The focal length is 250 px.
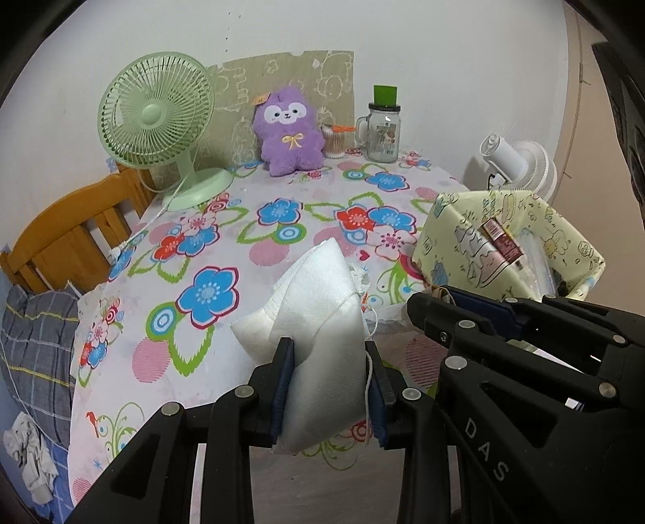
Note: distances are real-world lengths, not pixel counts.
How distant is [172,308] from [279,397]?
248 millimetres

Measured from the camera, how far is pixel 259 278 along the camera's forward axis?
28.3cm

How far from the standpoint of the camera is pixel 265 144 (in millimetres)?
452

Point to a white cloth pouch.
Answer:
[319, 323]

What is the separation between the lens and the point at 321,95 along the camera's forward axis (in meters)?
0.49

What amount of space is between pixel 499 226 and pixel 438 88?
1.989 feet

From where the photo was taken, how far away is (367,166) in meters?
0.50

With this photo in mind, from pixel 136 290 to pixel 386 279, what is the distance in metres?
0.34

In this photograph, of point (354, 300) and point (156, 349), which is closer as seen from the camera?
point (354, 300)

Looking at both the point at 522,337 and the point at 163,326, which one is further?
the point at 163,326

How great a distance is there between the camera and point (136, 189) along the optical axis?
1.526ft

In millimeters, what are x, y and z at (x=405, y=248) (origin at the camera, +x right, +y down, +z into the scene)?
(104, -44, 308)

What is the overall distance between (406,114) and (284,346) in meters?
0.72

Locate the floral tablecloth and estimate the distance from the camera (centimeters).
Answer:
(226,250), 32.3 centimeters

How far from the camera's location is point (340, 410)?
0.08m

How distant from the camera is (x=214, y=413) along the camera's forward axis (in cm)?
6.3

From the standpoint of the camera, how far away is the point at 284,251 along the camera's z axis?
1.030ft

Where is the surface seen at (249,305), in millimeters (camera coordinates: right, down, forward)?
(-81, 26, 257)

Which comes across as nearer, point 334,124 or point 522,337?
point 522,337
